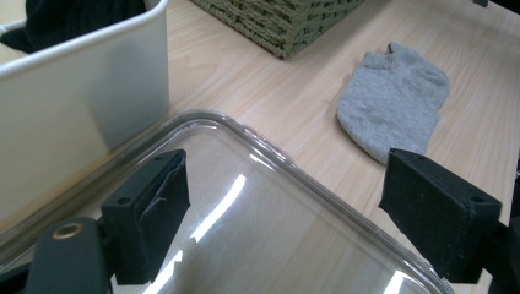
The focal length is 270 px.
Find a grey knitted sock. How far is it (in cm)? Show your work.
Location: (396, 93)
Endpoints: (351, 81), (434, 126)
Apparent size = sqrt((434 - 351)^2 + (126 - 81)^2) = 94 px
True size: about 7.5 cm
Depth = focal length * true size / apparent size = 270 * 7.5 / 94 = 21.5 cm
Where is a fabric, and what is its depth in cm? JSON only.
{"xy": [61, 20], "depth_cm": 11.4}
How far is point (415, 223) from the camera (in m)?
0.080
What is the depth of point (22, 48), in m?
0.111
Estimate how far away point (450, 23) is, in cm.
33.1
